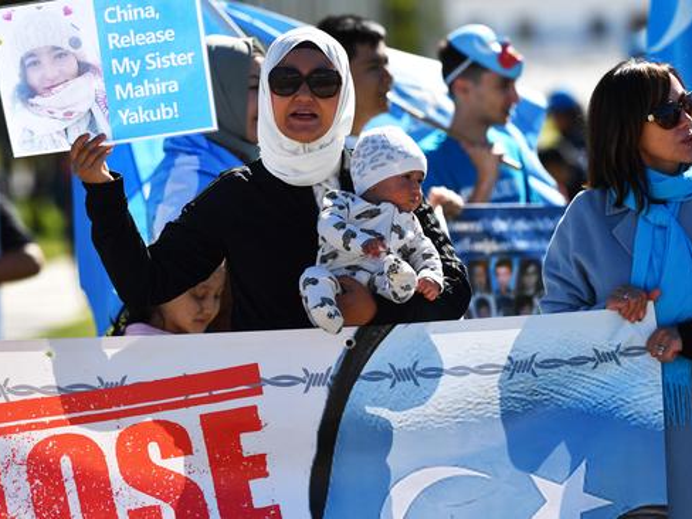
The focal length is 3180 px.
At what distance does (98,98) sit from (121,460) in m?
1.11

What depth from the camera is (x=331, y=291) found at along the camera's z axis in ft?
26.3

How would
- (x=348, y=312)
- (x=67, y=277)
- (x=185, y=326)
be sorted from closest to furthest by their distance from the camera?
(x=348, y=312) → (x=185, y=326) → (x=67, y=277)

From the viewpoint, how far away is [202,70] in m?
9.23

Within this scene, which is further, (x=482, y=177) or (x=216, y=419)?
(x=482, y=177)

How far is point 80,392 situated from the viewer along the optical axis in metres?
8.23

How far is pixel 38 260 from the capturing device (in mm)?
16950

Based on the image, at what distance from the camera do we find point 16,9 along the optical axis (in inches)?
336

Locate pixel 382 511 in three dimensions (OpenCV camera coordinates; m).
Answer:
(0.09, 0.65, 8.25)

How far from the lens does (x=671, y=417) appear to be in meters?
8.47

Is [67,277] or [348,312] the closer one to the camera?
[348,312]

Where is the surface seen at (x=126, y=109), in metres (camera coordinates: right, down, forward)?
(-0.61, -0.42, 8.90)

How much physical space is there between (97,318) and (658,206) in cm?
430

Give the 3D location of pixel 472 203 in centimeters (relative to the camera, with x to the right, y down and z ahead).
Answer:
(53, -24, 1337)

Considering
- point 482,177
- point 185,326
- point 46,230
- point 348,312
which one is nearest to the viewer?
point 348,312

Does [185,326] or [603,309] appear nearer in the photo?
[603,309]

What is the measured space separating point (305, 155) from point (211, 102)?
81 centimetres

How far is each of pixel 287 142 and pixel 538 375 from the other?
91 centimetres

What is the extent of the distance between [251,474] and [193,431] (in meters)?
0.19

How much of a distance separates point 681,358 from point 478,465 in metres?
0.62

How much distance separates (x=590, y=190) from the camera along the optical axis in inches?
341

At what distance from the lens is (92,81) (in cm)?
880

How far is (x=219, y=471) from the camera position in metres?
8.30
